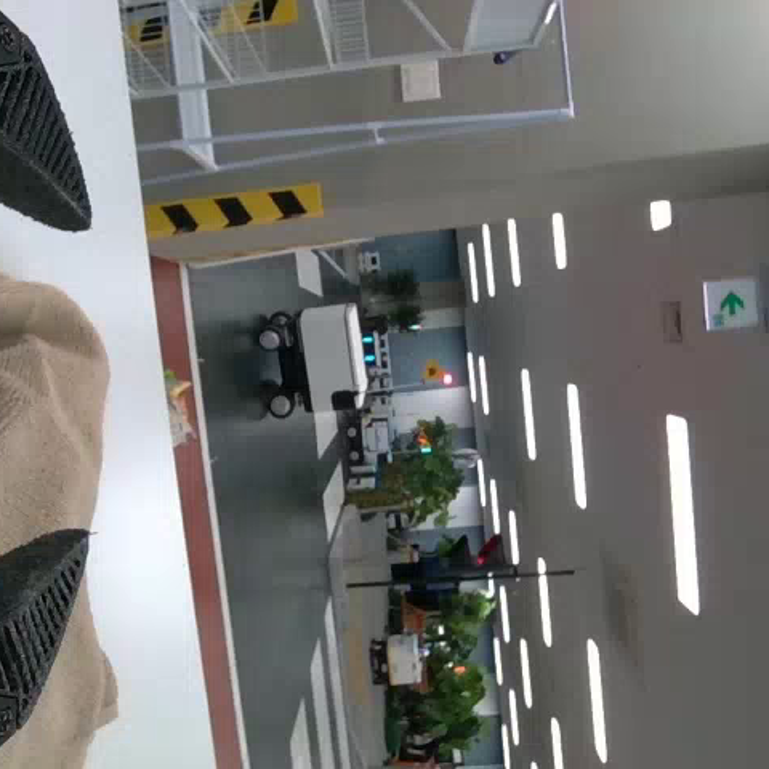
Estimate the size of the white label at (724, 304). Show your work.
Real span ≈ 23.0 cm
Edges: (706, 306), (758, 302)
Span in pixels = √((758 − 706)² + (306 − 302)²) = 52 px
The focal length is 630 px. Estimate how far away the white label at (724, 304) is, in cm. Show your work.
Depth = focal length × real span / span in pixels = 630 × 23.0 / 52 = 278.7 cm
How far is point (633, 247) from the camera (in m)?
4.42
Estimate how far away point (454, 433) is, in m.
9.53
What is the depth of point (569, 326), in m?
6.31
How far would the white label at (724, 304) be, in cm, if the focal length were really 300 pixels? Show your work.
Depth = focal length × real span / span in pixels = 300 × 23.0 / 52 = 132.7 cm
